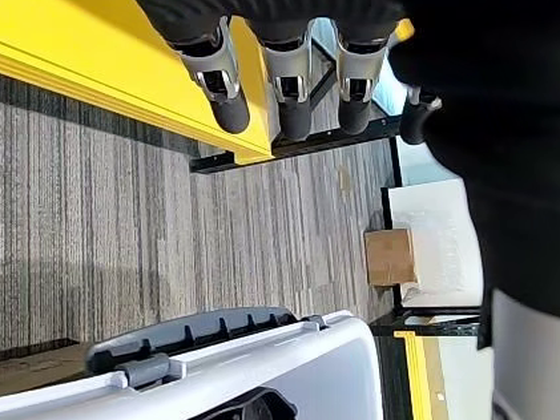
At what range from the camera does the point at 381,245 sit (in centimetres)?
149.1

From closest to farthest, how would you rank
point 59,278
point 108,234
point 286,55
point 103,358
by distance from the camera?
point 286,55 → point 103,358 → point 59,278 → point 108,234

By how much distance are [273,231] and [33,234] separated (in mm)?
548

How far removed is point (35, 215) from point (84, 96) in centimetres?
18.8

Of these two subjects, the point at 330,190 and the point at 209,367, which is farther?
the point at 330,190

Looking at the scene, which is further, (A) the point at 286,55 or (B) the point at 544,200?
(A) the point at 286,55

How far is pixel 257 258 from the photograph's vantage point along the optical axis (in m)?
0.951

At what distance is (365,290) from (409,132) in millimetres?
1354

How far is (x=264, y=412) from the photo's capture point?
1.057ft

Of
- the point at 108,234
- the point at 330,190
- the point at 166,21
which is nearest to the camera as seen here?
the point at 166,21

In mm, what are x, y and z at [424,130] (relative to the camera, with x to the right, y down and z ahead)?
(24, -13, 67)

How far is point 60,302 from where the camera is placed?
57.1cm

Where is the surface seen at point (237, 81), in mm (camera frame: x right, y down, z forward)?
(-15, -48, 160)

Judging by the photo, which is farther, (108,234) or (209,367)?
(108,234)

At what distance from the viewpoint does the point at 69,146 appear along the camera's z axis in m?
0.611

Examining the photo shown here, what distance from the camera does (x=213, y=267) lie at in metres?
0.828

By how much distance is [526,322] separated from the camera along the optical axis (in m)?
0.061

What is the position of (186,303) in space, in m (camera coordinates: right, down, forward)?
(-0.164, 0.168, 0.758)

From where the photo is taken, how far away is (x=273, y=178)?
1.049 meters

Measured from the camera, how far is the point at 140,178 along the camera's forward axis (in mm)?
707

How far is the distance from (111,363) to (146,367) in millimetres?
18

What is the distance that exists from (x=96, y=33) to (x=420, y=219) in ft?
4.698

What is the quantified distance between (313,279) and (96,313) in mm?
647
